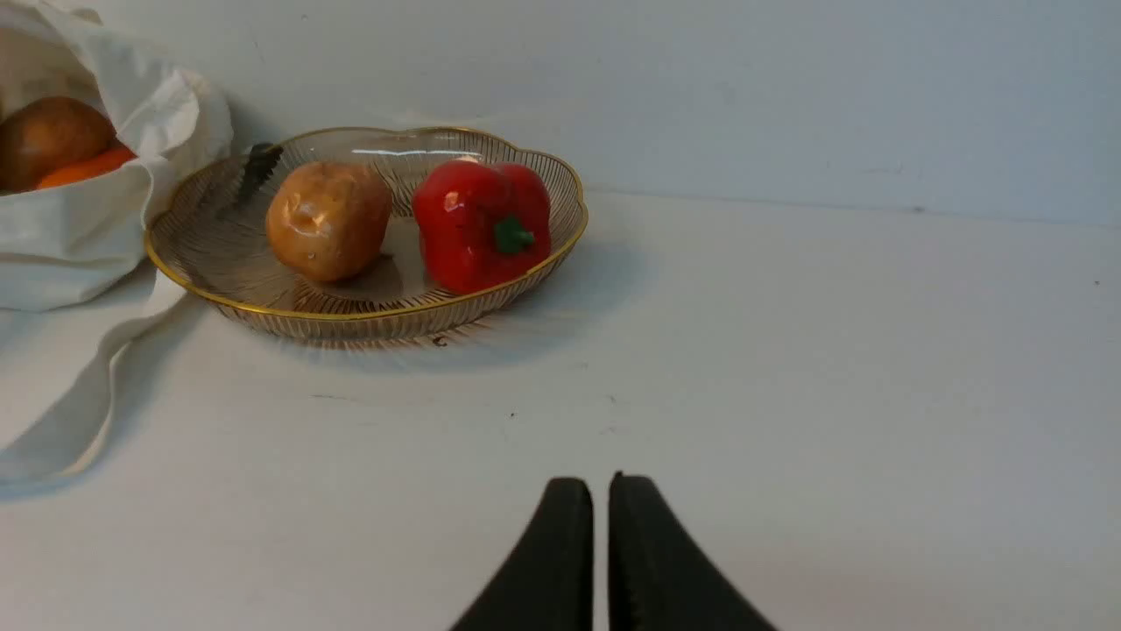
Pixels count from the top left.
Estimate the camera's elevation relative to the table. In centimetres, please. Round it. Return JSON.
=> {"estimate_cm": 25}
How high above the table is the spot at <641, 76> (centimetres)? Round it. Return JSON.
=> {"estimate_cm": 8}
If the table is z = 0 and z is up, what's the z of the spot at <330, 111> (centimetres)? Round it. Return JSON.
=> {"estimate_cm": 4}
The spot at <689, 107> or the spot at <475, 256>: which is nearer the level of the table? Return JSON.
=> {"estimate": "spot at <475, 256>"}
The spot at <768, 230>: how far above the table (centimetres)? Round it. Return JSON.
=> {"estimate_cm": 0}
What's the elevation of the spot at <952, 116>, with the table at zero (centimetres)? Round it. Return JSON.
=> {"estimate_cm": 7}
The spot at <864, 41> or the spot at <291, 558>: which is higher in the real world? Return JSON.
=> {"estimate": "spot at <864, 41>"}
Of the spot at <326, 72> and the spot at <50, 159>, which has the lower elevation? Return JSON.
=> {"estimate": "spot at <50, 159>"}
